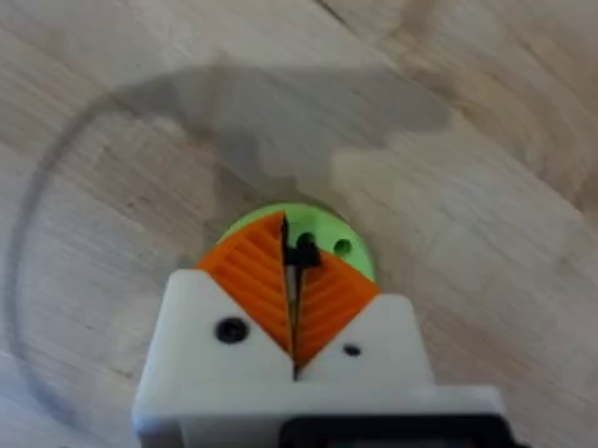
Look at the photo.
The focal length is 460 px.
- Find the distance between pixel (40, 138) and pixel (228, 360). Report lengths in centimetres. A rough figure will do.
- 15cm
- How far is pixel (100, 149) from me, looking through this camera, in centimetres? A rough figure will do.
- 21cm
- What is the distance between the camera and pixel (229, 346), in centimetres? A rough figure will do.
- 13cm
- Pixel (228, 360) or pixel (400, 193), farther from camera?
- Pixel (400, 193)
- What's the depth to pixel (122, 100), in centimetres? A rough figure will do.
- 21cm
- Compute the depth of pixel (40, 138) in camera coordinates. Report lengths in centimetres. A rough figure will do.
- 21cm
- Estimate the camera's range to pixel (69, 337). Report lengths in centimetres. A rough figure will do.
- 23cm
